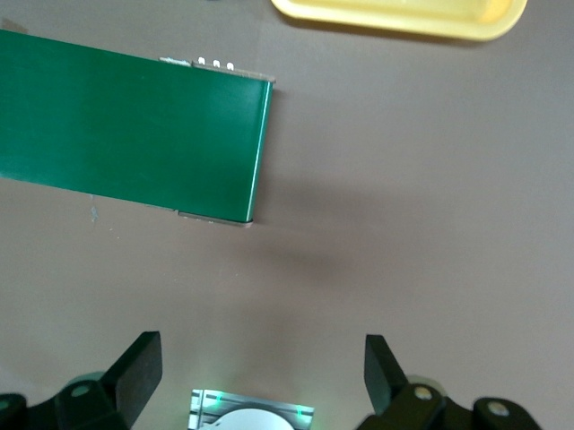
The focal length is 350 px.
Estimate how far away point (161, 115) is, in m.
0.350
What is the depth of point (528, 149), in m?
0.416
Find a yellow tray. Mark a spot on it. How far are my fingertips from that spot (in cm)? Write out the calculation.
Where the fingertips would meet: at (266, 342), depth ~ 16.4 cm
Yellow tray: at (475, 20), depth ~ 36.9 cm
Ahead = object depth - fingertip depth = 36.9 - 16.4 = 20.5 cm
Right of the fingertips ~ 21.1 cm
Down from the fingertips ~ -27.1 cm
Straight-line distance = sqrt(ahead**2 + right**2 + down**2) = sqrt(20.5**2 + 21.1**2 + (-27.1)**2) = 40.0 cm
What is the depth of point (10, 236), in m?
0.477
